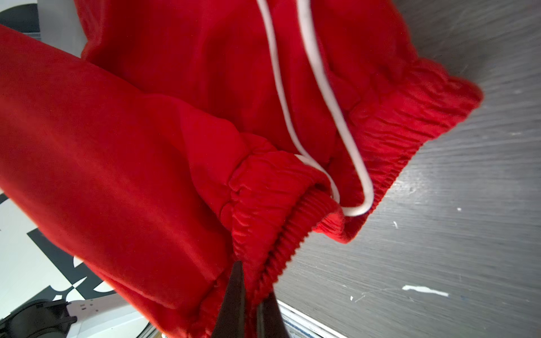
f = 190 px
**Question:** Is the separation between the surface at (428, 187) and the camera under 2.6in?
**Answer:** no

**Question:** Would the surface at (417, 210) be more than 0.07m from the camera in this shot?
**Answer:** yes

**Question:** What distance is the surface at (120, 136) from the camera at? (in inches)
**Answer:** 5.9in

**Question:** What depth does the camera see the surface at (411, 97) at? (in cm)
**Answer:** 10.0cm

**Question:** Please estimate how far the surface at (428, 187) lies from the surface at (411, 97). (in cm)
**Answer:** 7.2cm

